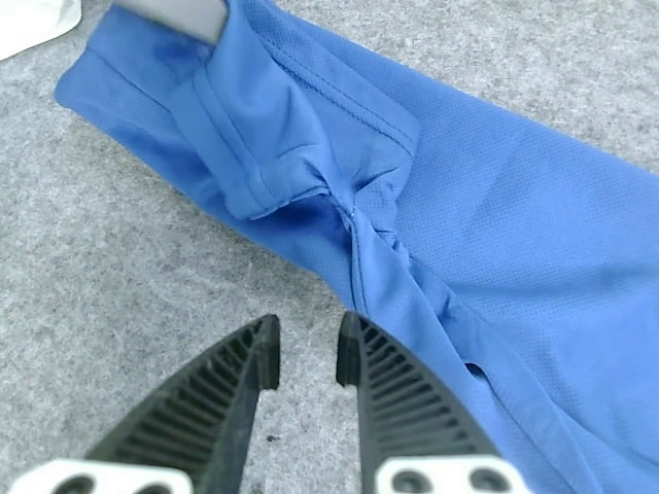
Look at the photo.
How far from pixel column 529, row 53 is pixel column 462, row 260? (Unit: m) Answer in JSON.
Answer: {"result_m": 0.108}
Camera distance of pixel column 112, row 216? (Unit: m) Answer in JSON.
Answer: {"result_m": 0.208}
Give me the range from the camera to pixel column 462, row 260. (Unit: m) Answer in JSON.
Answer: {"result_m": 0.191}
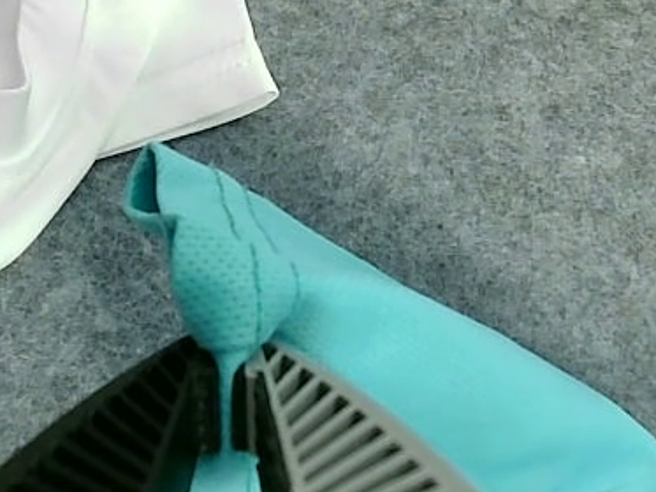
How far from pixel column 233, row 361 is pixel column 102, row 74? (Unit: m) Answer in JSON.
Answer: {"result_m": 0.111}
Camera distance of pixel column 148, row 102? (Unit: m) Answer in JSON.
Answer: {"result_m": 0.215}
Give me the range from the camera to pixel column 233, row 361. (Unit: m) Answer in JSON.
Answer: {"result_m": 0.128}
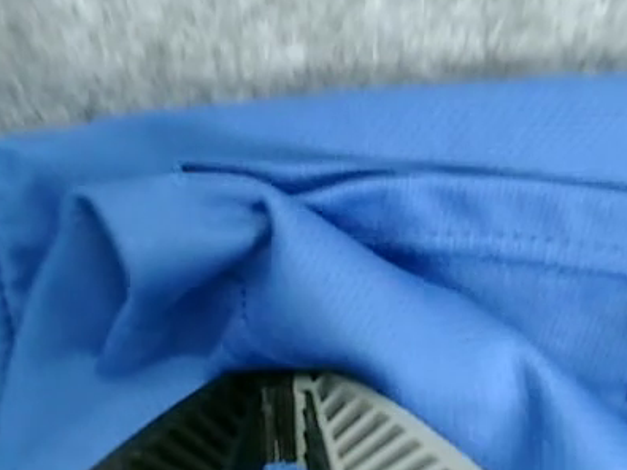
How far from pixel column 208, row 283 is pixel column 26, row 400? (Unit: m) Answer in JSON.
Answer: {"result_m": 0.041}
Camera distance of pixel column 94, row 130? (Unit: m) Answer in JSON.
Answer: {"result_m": 0.126}
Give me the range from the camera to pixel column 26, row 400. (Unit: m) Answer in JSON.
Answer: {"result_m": 0.130}
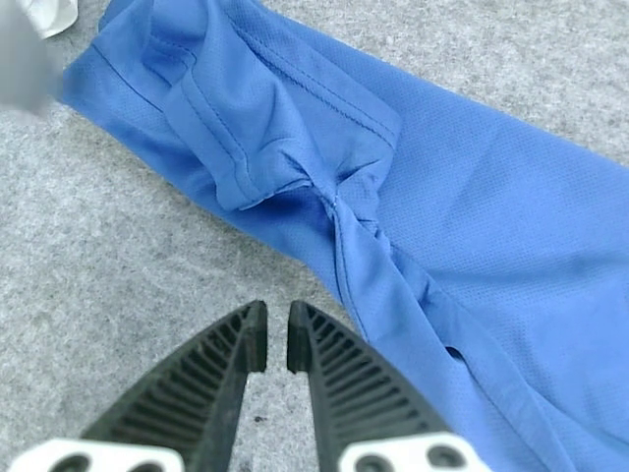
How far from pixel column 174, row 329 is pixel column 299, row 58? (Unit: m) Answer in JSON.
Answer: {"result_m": 0.135}
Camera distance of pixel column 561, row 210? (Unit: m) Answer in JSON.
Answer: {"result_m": 0.194}
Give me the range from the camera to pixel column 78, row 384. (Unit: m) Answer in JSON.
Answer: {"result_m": 0.189}
